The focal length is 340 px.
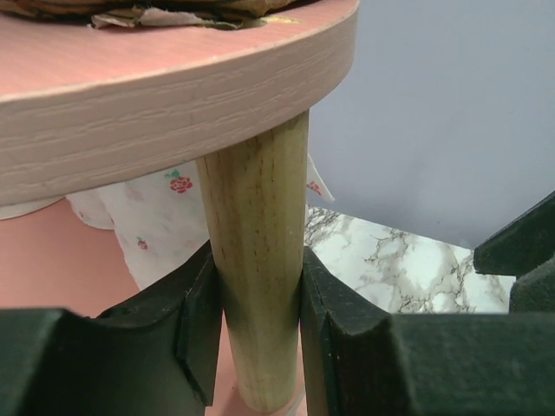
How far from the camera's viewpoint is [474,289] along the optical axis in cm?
45.7

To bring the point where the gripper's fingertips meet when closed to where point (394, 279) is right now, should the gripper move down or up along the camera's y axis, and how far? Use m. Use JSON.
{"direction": "down", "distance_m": 0.075}

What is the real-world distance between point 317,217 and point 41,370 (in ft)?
1.82

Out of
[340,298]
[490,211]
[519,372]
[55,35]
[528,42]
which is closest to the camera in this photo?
[519,372]

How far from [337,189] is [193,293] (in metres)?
0.52

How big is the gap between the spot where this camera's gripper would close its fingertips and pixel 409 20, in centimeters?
39.7

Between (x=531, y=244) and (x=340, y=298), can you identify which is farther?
(x=531, y=244)

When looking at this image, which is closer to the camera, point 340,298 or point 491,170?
point 340,298

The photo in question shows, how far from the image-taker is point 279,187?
0.279 feet

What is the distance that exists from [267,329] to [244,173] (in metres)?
0.06

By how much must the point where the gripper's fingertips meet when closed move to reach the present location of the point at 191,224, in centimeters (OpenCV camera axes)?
(-3.7, -1.3, 1.7)

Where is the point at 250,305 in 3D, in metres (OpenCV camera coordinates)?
(-0.010, 0.030, 0.111)

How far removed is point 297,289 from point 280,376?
53 millimetres

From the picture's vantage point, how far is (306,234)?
0.55m

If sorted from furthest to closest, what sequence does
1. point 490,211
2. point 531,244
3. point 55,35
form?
1. point 490,211
2. point 531,244
3. point 55,35

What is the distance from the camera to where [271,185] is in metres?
0.08

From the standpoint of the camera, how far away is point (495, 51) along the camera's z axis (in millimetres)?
390

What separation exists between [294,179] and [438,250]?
493 mm

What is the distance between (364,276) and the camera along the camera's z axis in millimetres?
477

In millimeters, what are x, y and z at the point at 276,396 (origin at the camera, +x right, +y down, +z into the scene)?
(-2, 83, 152)

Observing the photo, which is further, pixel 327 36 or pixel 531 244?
pixel 531 244

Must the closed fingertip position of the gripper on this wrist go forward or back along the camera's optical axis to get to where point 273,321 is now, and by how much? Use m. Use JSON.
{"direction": "back", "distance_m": 0.033}

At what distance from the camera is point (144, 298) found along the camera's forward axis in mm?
85

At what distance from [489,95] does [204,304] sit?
469 millimetres

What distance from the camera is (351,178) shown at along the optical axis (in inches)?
22.35

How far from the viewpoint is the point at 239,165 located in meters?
0.08

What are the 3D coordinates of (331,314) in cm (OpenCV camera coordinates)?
(1.1, 2.2, 7.5)
